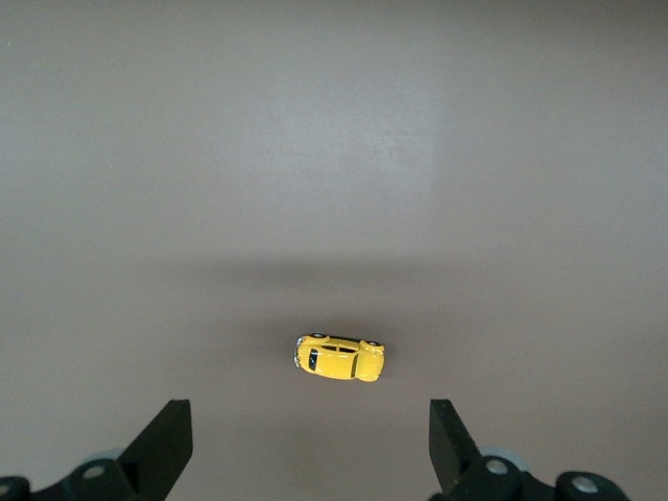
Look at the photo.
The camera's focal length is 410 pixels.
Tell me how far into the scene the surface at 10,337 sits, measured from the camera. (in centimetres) 50.5
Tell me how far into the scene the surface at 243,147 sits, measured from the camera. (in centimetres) 47.3
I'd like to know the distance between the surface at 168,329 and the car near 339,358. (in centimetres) 21.8
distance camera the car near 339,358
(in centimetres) 47.2
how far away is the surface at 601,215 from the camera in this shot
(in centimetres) 48.6
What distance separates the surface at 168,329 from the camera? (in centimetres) 50.4
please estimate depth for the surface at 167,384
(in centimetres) 51.4
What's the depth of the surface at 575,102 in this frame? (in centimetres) 46.7
